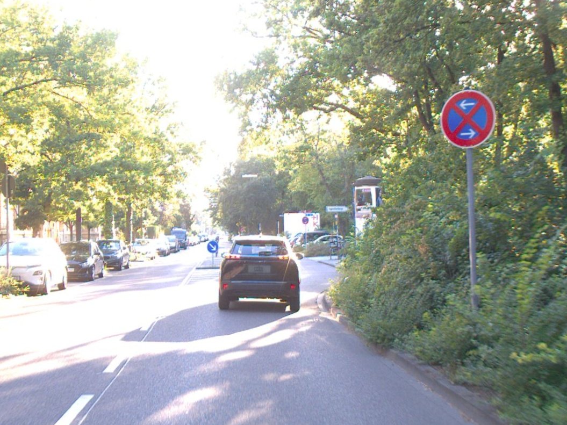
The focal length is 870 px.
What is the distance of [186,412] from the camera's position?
24.6ft

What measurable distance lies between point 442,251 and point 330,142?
211ft

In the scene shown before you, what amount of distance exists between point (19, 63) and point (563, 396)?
59.1 ft

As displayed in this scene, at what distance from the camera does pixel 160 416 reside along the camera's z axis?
24.2 feet

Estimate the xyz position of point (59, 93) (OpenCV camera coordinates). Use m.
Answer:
(-6.08, -3.08, 23.32)

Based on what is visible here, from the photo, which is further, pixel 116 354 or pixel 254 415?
pixel 116 354

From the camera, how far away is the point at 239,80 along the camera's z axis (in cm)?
3071

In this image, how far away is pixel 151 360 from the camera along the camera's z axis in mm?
10775

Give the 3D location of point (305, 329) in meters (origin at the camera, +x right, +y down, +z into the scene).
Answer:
(0.37, 1.89, 14.77)

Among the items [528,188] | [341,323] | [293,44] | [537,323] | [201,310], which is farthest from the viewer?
[293,44]

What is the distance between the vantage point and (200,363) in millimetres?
10524

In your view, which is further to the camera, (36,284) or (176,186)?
(176,186)

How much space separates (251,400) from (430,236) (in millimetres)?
5765

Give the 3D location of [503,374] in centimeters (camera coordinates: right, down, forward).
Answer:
(182, 127, 724)

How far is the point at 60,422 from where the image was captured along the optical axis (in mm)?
7023

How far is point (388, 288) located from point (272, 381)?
13.2ft

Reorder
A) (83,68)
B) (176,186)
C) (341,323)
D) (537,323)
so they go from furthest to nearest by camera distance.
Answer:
(176,186) > (83,68) > (341,323) > (537,323)

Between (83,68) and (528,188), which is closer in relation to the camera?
(528,188)

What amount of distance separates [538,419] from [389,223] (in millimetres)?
10429

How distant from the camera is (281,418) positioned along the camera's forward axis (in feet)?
24.0

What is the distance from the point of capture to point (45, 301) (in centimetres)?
2131

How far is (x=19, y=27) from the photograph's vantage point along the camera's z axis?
19494 mm

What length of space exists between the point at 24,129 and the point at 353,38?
794 centimetres
